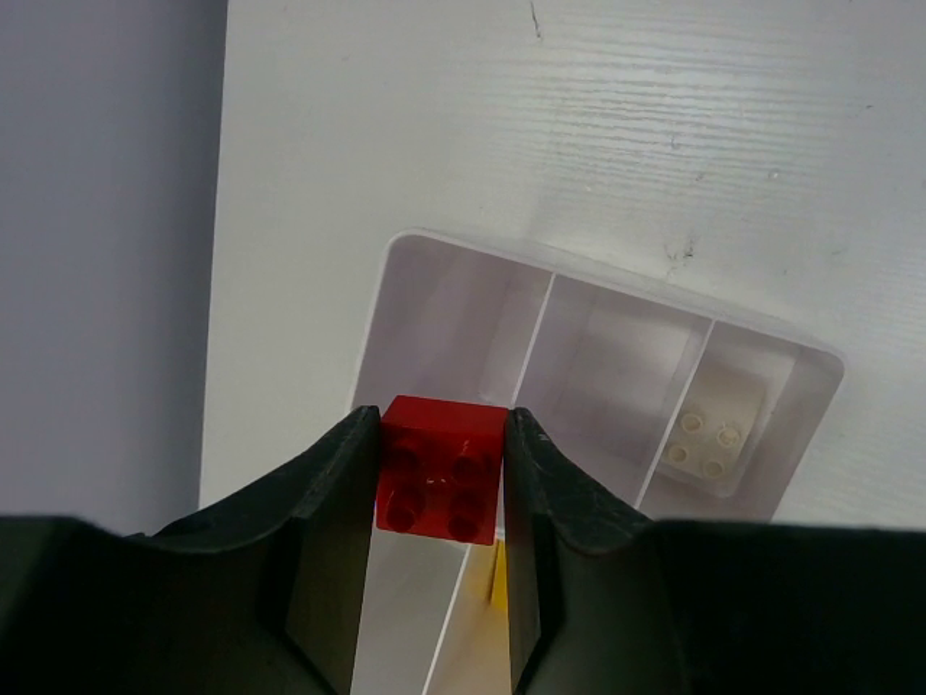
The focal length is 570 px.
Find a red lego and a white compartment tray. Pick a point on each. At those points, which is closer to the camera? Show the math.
Red lego: pixel (442, 466), depth ≈ 13.9 cm
White compartment tray: pixel (818, 358), depth ≈ 25.0 cm
Compare the depths: 13.9 < 25.0
Answer: red lego
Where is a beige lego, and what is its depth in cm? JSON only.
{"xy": [709, 436], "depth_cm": 25.2}
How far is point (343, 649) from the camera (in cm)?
10.6
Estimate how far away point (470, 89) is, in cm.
28.8
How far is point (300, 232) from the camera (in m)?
0.344
